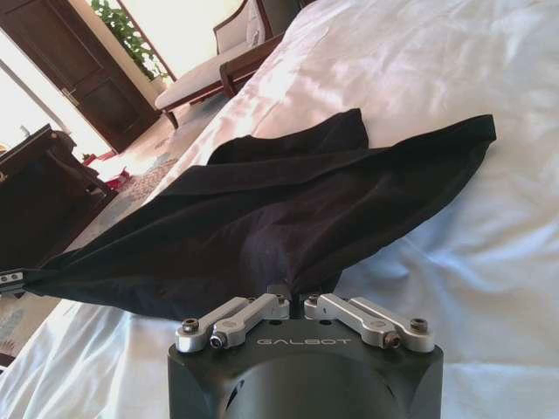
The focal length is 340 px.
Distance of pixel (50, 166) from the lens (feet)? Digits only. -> 10.1
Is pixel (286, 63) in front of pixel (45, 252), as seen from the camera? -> yes
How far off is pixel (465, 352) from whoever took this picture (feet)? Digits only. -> 0.7
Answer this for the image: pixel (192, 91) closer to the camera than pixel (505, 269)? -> no
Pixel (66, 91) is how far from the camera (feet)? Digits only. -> 13.6
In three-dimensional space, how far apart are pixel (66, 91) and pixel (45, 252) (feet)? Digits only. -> 7.5
